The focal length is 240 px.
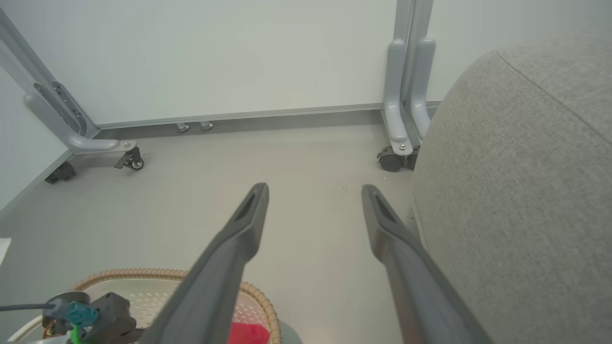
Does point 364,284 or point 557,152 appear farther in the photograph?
point 364,284

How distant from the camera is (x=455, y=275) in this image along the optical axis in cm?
21.6

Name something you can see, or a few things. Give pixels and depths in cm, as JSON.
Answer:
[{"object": "seat", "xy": [516, 190], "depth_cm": 15.6}]

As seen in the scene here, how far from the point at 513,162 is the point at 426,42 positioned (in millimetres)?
474

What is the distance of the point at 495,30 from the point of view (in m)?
0.50

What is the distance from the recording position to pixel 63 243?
1.758ft

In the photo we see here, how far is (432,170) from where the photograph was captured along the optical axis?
0.28 meters

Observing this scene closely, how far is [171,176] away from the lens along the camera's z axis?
0.65 m

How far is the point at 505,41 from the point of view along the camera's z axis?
1.681 ft

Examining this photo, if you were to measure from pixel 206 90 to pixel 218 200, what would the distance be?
32.2 centimetres

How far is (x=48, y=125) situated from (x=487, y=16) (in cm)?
111.6

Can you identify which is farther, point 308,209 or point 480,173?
point 308,209

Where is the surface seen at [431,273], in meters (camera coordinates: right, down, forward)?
(0.036, 0.029, 0.066)

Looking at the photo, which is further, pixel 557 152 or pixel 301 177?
pixel 301 177

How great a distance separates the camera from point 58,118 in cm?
61.1

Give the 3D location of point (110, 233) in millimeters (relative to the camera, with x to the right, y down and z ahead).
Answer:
(-459, 148, 539)

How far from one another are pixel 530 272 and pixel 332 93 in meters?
0.58

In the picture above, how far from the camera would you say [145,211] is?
1.880 ft
